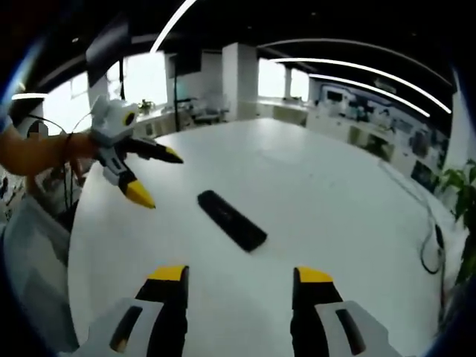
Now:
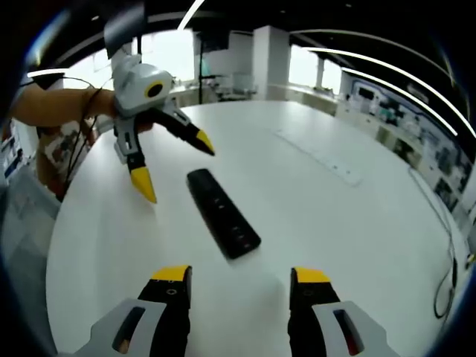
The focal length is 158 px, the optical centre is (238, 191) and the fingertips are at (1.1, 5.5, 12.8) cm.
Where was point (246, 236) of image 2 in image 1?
[254, 233]
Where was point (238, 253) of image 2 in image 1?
[251, 247]
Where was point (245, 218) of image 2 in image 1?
[250, 221]
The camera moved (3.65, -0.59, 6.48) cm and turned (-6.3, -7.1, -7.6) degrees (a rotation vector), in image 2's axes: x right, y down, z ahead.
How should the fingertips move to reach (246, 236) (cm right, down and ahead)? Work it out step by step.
Match in image 1: (254, 233)
Lens distortion: small
With the camera's turn undone = (254, 233) rotated by (6.3, 7.1, 7.6) degrees = (269, 218)
Shift in x = 269 − 246 = 23 px
Pixels from centre = 269 − 238 = 31 px
Depth = (focal length × move right − pixels from centre × move ahead) / shift = (158 × 3.65 − 31 × 6.48) / 23 = (576.7 − 200.88) / 23 = 375.82 / 23 = 16.3 cm
Right of the camera ≈ 0.8 cm
Down from the camera ≈ 4.9 cm
From the fingertips = (right, down, depth) − fingertips = (0.8, 4.9, 16.3) − (1.1, 5.5, 12.8) = (-0.3, -0.6, 3.5) cm
If I closed now, would that point be between the fingertips? no
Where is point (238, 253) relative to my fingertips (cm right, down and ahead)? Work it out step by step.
Match in image 1: (251, 247)
Lens distortion: small
With the camera's turn undone = (251, 247) rotated by (6.3, 7.1, 7.6) degrees = (264, 231)
Shift in x = 264 − 238 = 26 px
Pixels from centre = 264 − 238 = 26 px
Depth = (focal length × move right − pixels from centre × move ahead) / shift = (158 × 3.65 − 26 × 6.48) / 26 = (576.7 − 168.48) / 26 = 408.22 / 26 = 15.7 cm
Right of the camera ≈ -0.1 cm
Down from the camera ≈ 6.6 cm
From the fingertips = (right, down, depth) − fingertips = (-0.1, 6.6, 15.7) − (1.1, 5.5, 12.8) = (-1.2, 1.1, 2.9) cm
If I closed now, would that point be between the fingertips? no
